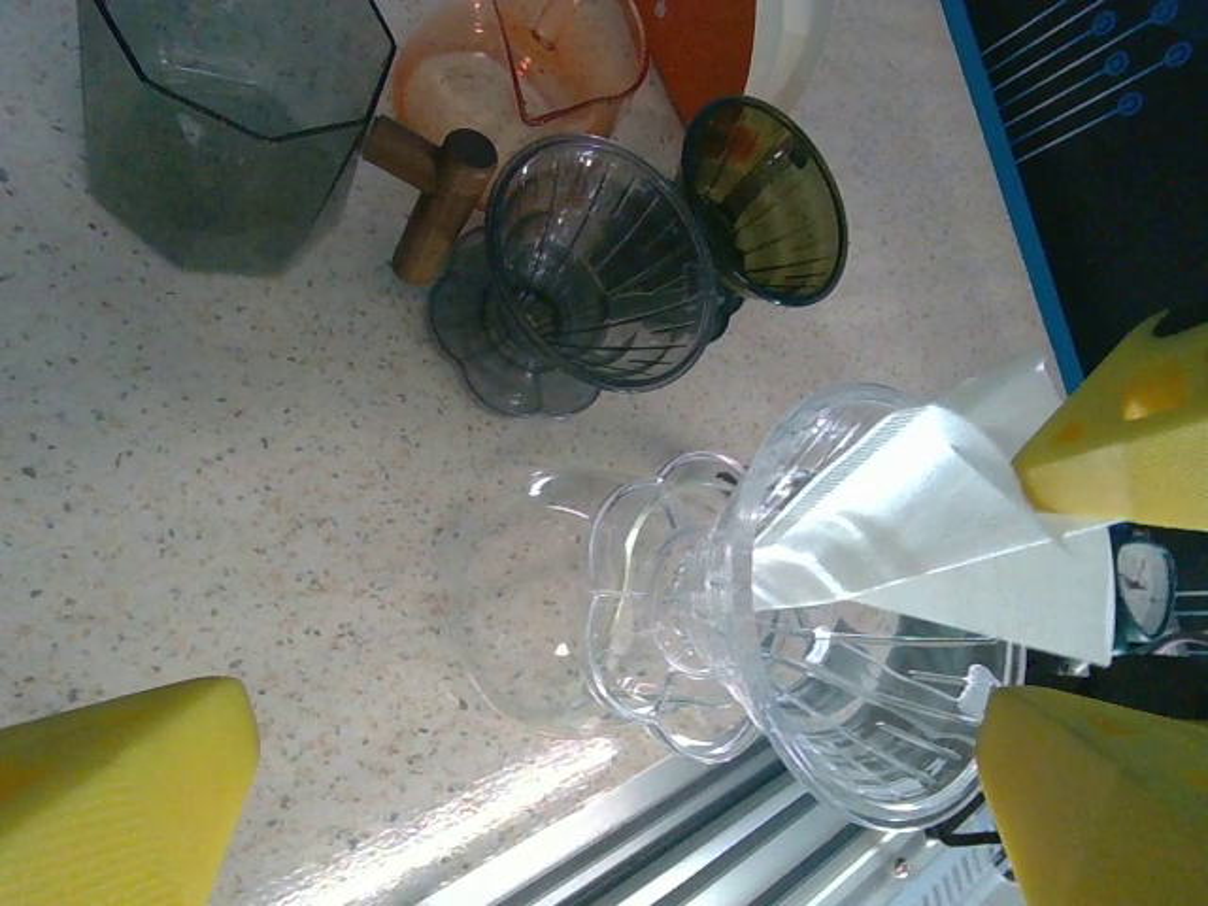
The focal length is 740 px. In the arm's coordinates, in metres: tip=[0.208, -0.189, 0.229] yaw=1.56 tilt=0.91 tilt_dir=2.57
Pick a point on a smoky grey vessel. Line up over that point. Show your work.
Smoky grey vessel: pixel (218, 123)
Where the gripper would land: (277, 669)
Error right in the image ≈ -0.051 m
Error up in the image ≈ 0.148 m
Image right, in the arm's axes = (cos(yaw), sin(yaw)) = (cos(1.56), sin(1.56)) = (0.011, 1.000)
Image up, in the arm's axes = (-sin(yaw), cos(yaw)) = (-1.000, 0.011)
Move = error right · image right + error up · image up = -0.051 · (0.011, 1.000) + 0.148 · (-1.000, 0.011) = (-0.149, -0.049) m
Target = tip + move = (0.208, -0.189) + (-0.149, -0.049) = (0.059, -0.238) m
Length of the move = √((-0.149)² + (-0.049)²) = 0.157 m
Already lined up (within 0.02 m)? 0.157 ≥ 0.02, so no
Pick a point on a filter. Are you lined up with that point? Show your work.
Filter: pixel (925, 529)
Where the gripper would land: (277, 669)
Error right in the image ≈ 0.087 m
Error up in the image ≈ 0.034 m
Image right, in the arm's axes = (cos(yaw), sin(yaw)) = (cos(1.56), sin(1.56)) = (0.011, 1.000)
Image up, in the arm's axes = (-sin(yaw), cos(yaw)) = (-1.000, 0.011)
Move = error right · image right + error up · image up = 0.087 · (0.011, 1.000) + 0.034 · (-1.000, 0.011) = (-0.033, 0.087) m
Target = tip + move = (0.208, -0.189) + (-0.033, 0.087) = (0.175, -0.102) m
Length of the move = √((-0.033)² + 0.087²) = 0.093 m
Lined up (within 0.02 m)? 0.093 ≥ 0.02, so no
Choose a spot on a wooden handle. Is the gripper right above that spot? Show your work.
Wooden handle: pixel (425, 191)
Where the gripper would land: (277, 669)
Error right in the image ≈ 0.017 m
Error up in the image ≈ 0.166 m
Image right, in the arm's axes = (cos(yaw), sin(yaw)) = (cos(1.56), sin(1.56)) = (0.011, 1.000)
Image up, in the arm's axes = (-sin(yaw), cos(yaw)) = (-1.000, 0.011)
Move = error right · image right + error up · image up = 0.017 · (0.011, 1.000) + 0.166 · (-1.000, 0.011) = (-0.166, 0.019) m
Target = tip + move = (0.208, -0.189) + (-0.166, 0.019) = (0.042, -0.170) m
Length of the move = √((-0.166)² + 0.019²) = 0.167 m
Lined up (within 0.02 m)? 0.167 ≥ 0.02, so no
